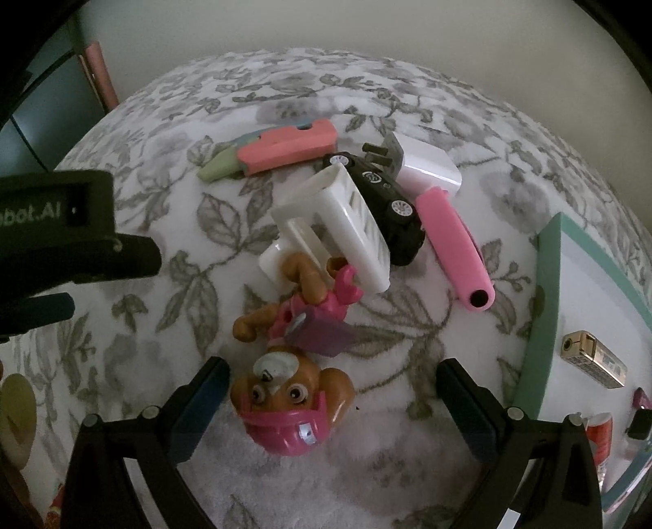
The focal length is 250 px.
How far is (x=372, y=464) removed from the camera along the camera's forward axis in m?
0.091

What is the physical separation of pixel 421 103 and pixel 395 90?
3.9 centimetres

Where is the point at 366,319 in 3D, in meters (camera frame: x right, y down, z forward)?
(0.017, 0.016, 0.118)

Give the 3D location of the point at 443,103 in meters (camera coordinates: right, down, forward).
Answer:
(0.132, -0.215, 0.212)

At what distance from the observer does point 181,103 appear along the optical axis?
0.777 feet

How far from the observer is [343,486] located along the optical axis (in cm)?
8.7

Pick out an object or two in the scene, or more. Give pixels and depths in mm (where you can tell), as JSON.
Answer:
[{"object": "pink helmet", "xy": [285, 432], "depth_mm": 69}, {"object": "white plastic chair", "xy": [346, 228], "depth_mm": 86}, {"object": "floral blanket", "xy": [171, 252], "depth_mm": 135}, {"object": "teal-edged tray", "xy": [542, 301], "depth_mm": 107}, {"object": "pink-handled scraper", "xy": [452, 240], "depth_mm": 89}, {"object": "gold lighter", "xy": [595, 358]}]

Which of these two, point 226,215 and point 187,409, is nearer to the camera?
point 187,409

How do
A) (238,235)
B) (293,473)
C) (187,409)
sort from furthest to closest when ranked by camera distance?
(238,235), (293,473), (187,409)

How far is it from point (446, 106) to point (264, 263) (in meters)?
0.272

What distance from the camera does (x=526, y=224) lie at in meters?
0.144

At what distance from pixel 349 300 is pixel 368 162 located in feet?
0.278

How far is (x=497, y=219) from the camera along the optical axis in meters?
0.144

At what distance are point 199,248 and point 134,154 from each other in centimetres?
19.6

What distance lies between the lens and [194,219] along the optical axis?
0.145 metres

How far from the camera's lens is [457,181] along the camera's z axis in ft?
0.409

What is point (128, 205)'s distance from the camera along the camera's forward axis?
15.5cm

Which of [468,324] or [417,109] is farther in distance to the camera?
[417,109]
